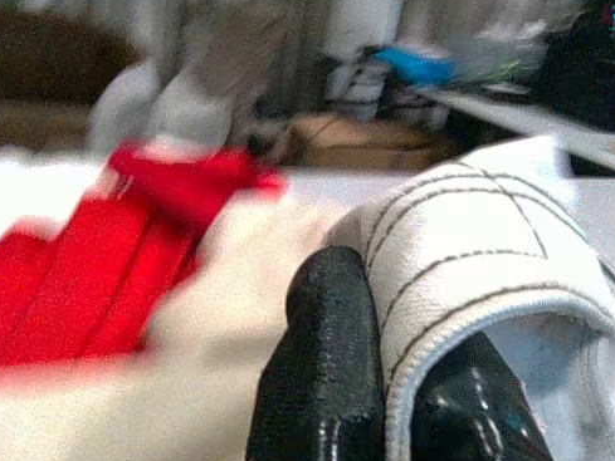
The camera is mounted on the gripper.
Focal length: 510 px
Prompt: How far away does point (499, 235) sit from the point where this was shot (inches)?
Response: It's roughly 2.8 in from the lens.

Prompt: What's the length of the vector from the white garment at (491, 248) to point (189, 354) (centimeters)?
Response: My estimate is 16.6 cm.

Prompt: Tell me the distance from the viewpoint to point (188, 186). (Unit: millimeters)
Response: I'd estimate 399 mm.

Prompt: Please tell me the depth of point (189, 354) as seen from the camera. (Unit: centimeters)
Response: That's 20.8 cm.

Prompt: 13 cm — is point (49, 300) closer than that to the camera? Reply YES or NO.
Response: NO

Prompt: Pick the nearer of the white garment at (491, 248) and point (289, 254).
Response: Should be the white garment at (491, 248).

